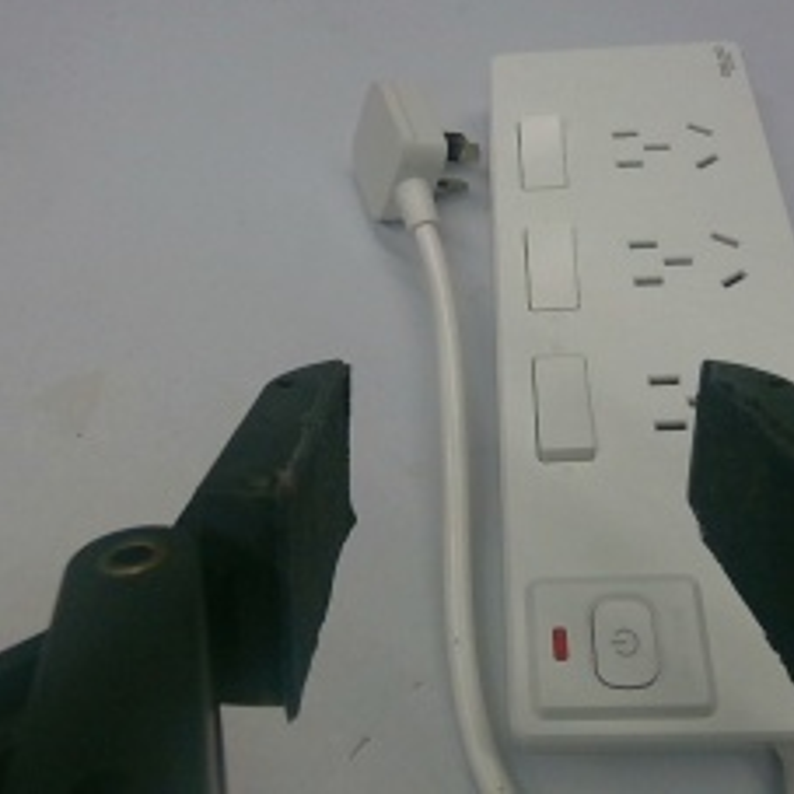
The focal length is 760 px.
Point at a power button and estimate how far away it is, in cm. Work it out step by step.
Location: (627, 659)
Endpoints: (621, 598), (630, 688)
Apparent size = √((630 - 621)² + (688 - 598)²) = 90 px
Physical size ≈ 1.8 cm
Distance = focal length × physical size / apparent size = 760 × 1.8 / 90 = 15.2 cm
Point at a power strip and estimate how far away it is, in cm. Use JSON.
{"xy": [648, 257], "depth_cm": 21.4}
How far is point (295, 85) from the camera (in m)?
0.298
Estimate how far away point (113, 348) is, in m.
0.242
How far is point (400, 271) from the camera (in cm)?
25.0
